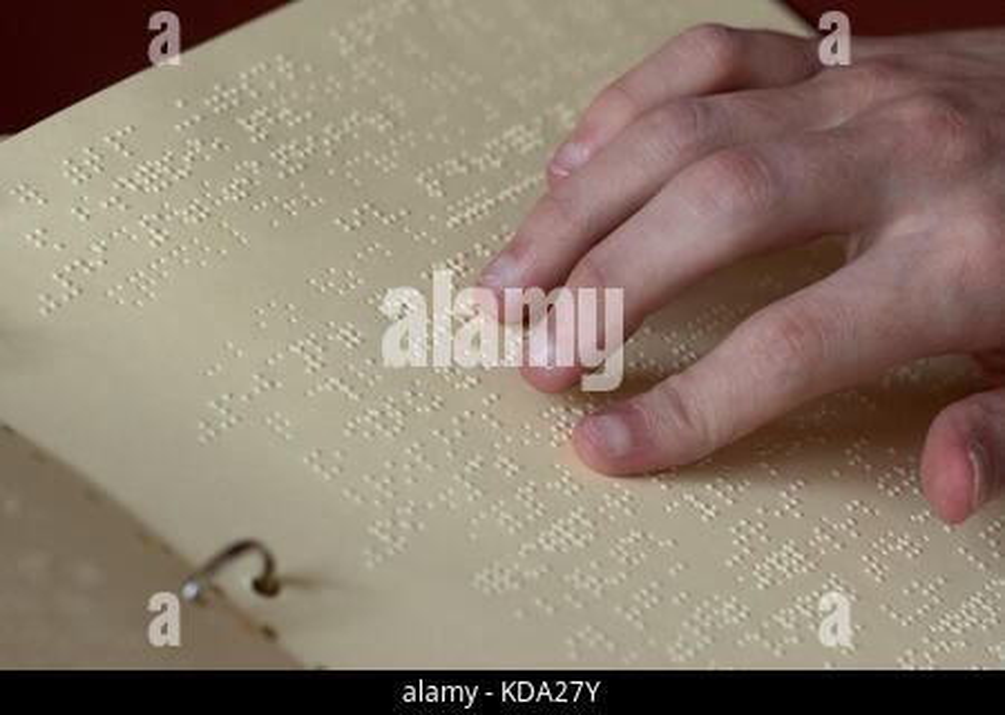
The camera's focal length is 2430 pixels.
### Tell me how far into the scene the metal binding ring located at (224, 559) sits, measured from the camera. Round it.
49 cm.

